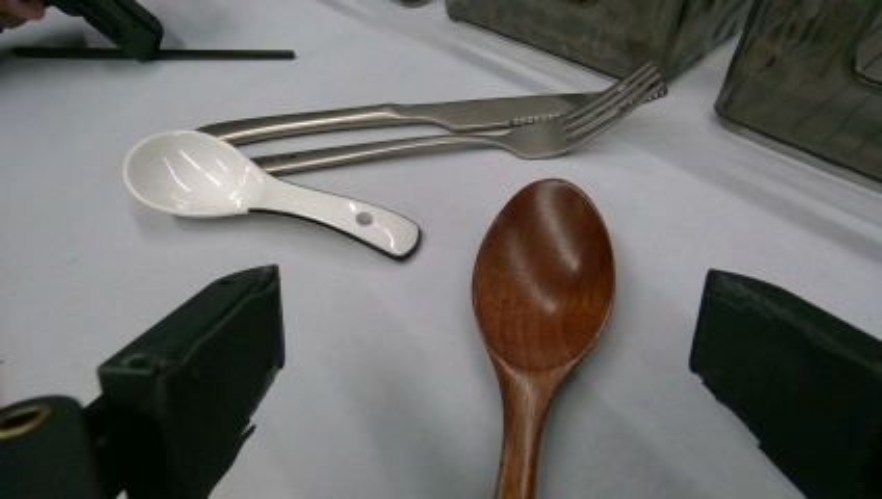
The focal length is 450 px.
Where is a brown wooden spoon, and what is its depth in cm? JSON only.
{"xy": [541, 271], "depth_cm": 13.6}
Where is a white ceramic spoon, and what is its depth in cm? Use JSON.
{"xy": [198, 173], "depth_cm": 19.2}
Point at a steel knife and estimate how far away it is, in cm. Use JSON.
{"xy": [417, 113], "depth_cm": 21.3}
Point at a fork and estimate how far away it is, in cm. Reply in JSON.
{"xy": [583, 125], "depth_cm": 18.3}
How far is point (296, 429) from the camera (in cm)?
12.8
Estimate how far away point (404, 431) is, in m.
0.12
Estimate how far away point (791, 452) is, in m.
0.07
